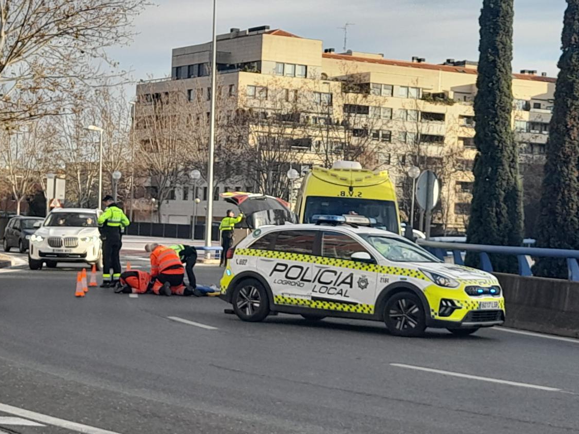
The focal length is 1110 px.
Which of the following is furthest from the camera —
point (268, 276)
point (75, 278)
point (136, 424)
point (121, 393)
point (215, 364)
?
point (75, 278)

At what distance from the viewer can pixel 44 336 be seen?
1367 centimetres

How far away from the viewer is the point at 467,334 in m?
15.8

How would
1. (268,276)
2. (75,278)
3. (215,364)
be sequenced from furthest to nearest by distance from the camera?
(75,278)
(268,276)
(215,364)

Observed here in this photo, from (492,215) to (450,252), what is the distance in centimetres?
168

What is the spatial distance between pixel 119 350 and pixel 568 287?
24.1ft

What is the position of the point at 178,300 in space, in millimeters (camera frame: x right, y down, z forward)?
(-2070, 1561, 20529)

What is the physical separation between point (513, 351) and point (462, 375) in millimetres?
2890

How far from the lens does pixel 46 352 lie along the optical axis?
1205 cm

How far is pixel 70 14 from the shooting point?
1359 inches

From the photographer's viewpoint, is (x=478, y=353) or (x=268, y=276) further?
(x=268, y=276)

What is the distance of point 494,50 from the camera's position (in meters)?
28.5

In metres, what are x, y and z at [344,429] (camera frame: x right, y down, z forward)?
(0.39, 1.51, 7.86)

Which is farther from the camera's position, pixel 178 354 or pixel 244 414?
pixel 178 354

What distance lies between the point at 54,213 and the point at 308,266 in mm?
16831

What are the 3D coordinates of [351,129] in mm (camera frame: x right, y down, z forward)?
(4330, -6091, 76817)

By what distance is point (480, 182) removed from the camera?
28426 millimetres

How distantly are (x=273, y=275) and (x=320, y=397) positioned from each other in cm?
721

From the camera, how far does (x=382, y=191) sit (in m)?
23.8

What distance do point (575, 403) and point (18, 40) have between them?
28.2 meters

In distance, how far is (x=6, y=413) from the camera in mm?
8279

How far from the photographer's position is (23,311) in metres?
17.3

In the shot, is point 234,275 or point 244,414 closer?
point 244,414
